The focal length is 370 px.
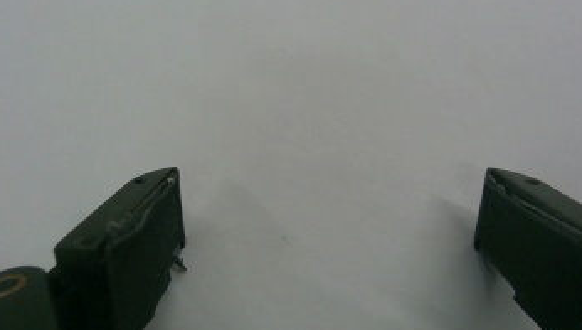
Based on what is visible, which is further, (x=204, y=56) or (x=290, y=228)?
(x=204, y=56)

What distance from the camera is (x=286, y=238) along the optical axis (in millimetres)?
108

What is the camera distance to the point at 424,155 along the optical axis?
120 mm

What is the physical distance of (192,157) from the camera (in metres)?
0.120

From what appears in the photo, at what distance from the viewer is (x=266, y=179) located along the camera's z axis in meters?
0.116

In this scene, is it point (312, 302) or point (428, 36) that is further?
point (428, 36)

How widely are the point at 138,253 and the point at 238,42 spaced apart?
9.9 centimetres

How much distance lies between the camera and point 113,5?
0.155 m

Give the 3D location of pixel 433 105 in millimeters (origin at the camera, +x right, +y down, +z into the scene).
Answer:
(51, -21, 129)

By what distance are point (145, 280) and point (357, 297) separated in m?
0.057

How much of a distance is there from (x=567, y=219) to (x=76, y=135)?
138mm

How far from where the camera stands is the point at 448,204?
113 millimetres

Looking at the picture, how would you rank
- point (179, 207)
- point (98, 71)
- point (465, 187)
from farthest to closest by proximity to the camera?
point (98, 71) → point (465, 187) → point (179, 207)

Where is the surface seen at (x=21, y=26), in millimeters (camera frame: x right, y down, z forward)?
(-109, -56, 150)

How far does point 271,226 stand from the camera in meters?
0.110

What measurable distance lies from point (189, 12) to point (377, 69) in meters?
0.081

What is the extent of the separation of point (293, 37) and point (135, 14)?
2.64 inches

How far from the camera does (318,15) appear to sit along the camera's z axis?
150 millimetres

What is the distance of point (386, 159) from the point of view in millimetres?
120

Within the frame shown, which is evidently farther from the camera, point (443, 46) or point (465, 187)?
point (443, 46)

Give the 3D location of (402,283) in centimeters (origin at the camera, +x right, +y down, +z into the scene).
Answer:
(3.2, 3.3, 10.2)

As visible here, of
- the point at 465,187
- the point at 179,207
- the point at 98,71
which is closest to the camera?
the point at 179,207

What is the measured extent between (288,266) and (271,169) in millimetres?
31
